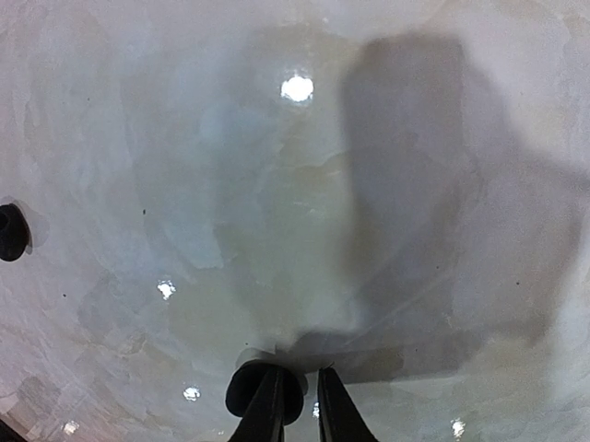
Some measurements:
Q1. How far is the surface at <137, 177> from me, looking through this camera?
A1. About 84 mm

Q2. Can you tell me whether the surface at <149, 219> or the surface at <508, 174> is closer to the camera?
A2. The surface at <508, 174>

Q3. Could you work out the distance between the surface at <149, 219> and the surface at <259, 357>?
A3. About 57 mm

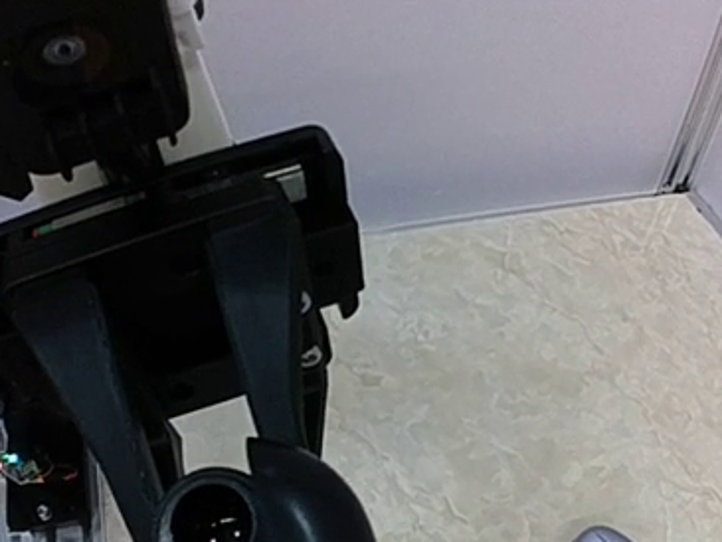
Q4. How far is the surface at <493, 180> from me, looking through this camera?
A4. About 765 mm

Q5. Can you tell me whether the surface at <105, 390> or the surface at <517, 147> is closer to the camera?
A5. The surface at <105, 390>

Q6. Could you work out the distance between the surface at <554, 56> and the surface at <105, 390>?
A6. About 646 mm

